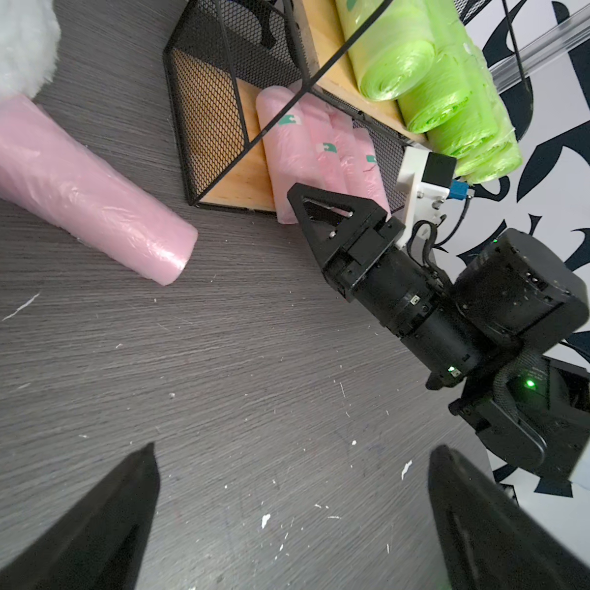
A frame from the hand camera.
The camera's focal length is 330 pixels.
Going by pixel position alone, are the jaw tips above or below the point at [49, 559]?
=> above
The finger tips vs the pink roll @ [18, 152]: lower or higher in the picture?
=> lower
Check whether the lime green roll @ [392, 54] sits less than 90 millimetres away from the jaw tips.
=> nope
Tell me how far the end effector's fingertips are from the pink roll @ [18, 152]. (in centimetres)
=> 21.2 centimetres
